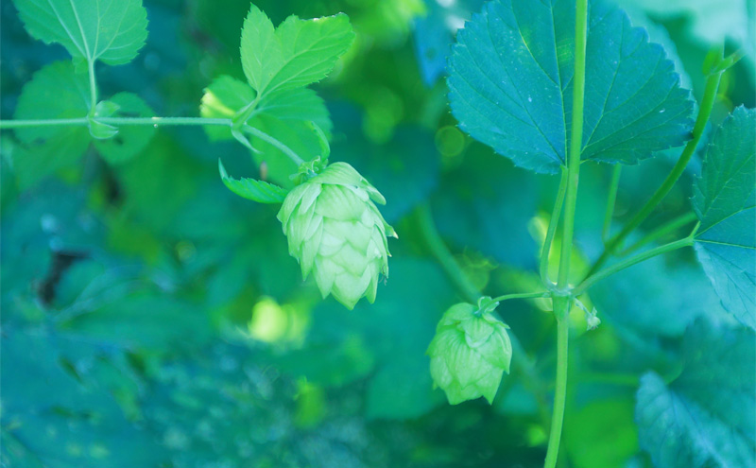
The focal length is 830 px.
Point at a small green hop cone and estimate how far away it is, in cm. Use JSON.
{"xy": [338, 233], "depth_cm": 20.9}
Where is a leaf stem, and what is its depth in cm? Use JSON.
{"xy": [673, 173], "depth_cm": 24.6}
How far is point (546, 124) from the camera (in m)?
0.24
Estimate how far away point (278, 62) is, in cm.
23.0
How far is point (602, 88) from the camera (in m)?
0.24
